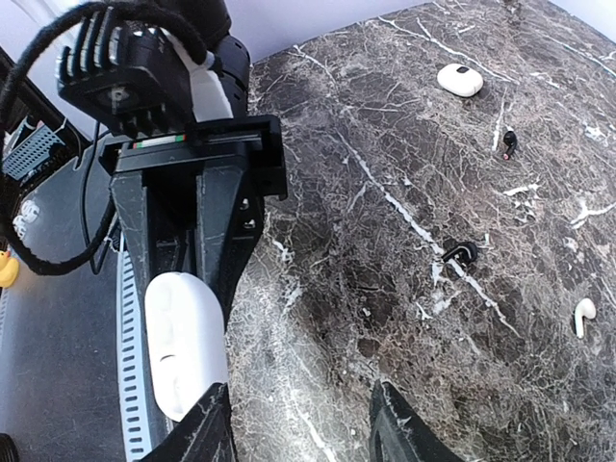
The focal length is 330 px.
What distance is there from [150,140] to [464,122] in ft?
1.03

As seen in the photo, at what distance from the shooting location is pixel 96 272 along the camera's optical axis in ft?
1.24

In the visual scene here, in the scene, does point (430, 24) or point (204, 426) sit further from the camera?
point (430, 24)

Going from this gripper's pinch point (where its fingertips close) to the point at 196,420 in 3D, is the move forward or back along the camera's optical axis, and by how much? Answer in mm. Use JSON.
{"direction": "back", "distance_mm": 24}

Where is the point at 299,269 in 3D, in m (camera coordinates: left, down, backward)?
(-0.001, 0.034, -0.294)

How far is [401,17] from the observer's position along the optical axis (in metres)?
0.47

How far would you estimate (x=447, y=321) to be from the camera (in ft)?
0.76

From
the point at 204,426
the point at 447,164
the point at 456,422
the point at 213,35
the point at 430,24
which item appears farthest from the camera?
the point at 430,24

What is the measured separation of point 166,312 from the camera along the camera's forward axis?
4.86 inches

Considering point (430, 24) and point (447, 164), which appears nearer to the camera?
point (447, 164)

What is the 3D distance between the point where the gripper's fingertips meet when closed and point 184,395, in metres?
0.06

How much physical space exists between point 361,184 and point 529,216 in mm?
166

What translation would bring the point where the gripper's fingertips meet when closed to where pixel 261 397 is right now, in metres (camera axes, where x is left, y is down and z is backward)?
(0.031, 0.084, -0.152)

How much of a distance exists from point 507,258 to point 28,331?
2.037 feet

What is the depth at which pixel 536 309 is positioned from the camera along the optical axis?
208 mm

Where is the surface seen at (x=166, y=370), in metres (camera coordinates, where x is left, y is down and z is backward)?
(0.055, 0.057, -0.120)

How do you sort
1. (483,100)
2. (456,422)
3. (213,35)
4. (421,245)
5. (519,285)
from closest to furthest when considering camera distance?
(213,35), (456,422), (519,285), (421,245), (483,100)

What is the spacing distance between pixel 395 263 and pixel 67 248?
0.47 meters

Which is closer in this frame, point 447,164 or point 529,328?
point 529,328

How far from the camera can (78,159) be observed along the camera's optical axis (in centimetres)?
56.9

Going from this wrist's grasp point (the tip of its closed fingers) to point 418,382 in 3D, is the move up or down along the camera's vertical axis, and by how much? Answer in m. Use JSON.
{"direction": "down", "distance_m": 0.059}

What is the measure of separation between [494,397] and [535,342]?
0.175 feet

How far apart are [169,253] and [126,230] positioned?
0.04 metres

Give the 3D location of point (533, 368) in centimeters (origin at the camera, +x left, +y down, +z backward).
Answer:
(-17.5, 10.2, -18.8)

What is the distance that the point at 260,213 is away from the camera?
18.0cm

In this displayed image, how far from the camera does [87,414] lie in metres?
0.28

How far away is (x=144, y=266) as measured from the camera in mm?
137
